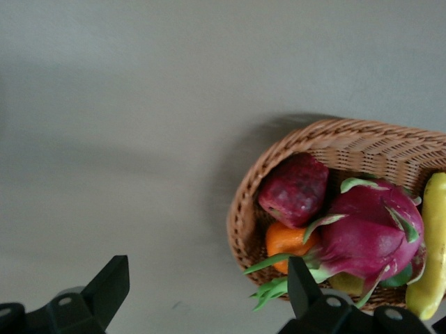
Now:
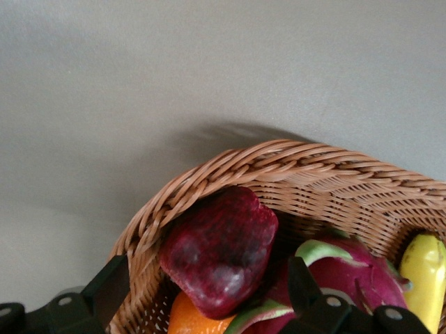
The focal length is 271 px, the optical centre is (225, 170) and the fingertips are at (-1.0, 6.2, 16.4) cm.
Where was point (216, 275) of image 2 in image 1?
[296, 199]
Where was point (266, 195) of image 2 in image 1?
[318, 158]
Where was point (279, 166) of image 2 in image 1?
[324, 135]
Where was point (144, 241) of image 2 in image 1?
[253, 188]
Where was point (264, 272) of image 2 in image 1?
[323, 200]
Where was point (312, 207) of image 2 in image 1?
[351, 163]
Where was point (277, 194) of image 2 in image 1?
[325, 156]
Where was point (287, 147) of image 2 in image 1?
[328, 123]
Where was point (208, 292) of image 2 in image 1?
[292, 208]
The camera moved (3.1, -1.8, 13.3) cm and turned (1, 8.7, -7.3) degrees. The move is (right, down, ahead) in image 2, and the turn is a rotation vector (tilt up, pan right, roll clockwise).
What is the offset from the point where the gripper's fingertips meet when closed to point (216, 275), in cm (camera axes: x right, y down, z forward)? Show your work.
In image 1: (296, 199)
Lens distortion: small
With the camera's turn undone = (296, 199) rotated by (-1, -8.7, 7.3) degrees = (249, 209)
Shift in y = 209 − 275 = -66 px
Pixels from centre = 209 − 170 = 39 px
Depth = (focal length × move down − pixels from centre × move ahead) / shift = (271 × (-1.8) − 39 × 13.3) / (-66) = (-487.8 − 518.7) / (-66) = -1006.5 / (-66) = 15.2 cm
Right of the camera = (x − centre x) × depth / focal length = (216 − 225) × 15.2 / 271 = -0.5 cm
Down from the camera = (y − centre y) × depth / focal length = (275 − 170) × 15.2 / 271 = 5.9 cm
Offset = (right, down, depth) − fingertips = (-0.5, 5.9, 15.2) − (-1.0, 6.2, 16.4) = (0.5, -0.3, -1.2) cm
Between the fingers? yes
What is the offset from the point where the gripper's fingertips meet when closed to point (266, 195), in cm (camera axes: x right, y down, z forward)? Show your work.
In image 1: (318, 158)
Lens distortion: small
With the camera's turn undone = (318, 158) rotated by (-1, -8.7, 7.3) degrees = (274, 172)
Shift in y = 172 − 195 = -23 px
Pixels from centre = 172 − 170 = 2 px
Depth = (focal length × move down − pixels from centre × move ahead) / shift = (271 × (-1.8) − 2 × 13.3) / (-23) = (-487.8 − 26.6) / (-23) = -514.4 / (-23) = 22.4 cm
Right of the camera = (x − centre x) × depth / focal length = (266 − 225) × 22.4 / 271 = 3.4 cm
Down from the camera = (y − centre y) × depth / focal length = (195 − 170) × 22.4 / 271 = 2.1 cm
Offset = (right, down, depth) − fingertips = (3.4, 2.1, 22.4) − (-1.0, 6.2, 16.4) = (4.4, -4.1, 6.0) cm
Between the fingers? no
